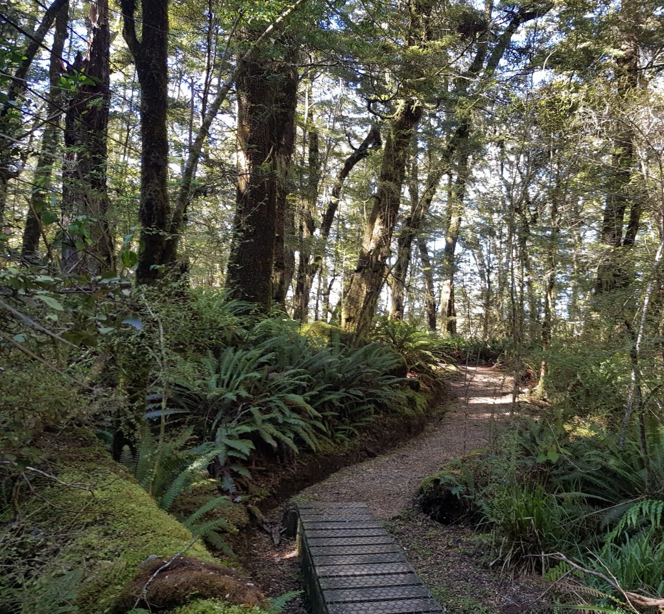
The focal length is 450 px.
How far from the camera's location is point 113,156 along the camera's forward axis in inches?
615

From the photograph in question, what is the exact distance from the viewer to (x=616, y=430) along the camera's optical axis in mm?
5043

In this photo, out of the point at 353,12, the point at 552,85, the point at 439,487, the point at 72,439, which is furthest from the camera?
the point at 353,12

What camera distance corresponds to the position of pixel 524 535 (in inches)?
156

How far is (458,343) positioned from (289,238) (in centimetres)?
745

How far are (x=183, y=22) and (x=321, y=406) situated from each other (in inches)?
304

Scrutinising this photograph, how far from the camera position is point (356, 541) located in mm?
3783

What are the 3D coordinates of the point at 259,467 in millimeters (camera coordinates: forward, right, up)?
(5344, -865, -1917)

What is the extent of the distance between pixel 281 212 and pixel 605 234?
6.12m

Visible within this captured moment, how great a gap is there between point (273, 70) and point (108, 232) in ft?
15.6

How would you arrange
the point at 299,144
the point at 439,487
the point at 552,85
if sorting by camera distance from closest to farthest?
1. the point at 439,487
2. the point at 552,85
3. the point at 299,144

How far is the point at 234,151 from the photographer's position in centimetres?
965

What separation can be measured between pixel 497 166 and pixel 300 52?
4784 mm

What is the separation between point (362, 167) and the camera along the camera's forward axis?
19984 millimetres

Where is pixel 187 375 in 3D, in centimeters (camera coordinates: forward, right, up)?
(332, -107, -51)

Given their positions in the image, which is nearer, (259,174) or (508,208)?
(508,208)

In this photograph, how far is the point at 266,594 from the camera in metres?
3.71

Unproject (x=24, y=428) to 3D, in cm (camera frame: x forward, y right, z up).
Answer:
(204, -141, -55)

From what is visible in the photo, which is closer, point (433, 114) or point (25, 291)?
point (25, 291)

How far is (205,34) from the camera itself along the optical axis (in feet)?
23.3

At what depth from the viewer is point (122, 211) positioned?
573 centimetres

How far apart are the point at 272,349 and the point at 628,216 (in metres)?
6.09

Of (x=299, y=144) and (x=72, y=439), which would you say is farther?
(x=299, y=144)
